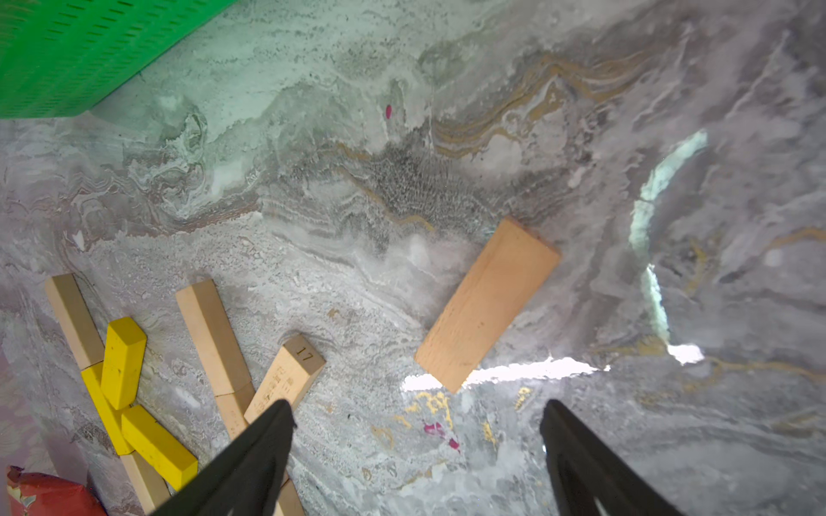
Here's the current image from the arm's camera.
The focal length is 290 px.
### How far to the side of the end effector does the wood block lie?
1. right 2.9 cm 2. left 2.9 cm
1

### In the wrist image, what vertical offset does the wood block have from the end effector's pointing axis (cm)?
Up 1.6 cm

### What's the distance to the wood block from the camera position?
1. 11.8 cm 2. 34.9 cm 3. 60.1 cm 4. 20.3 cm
1

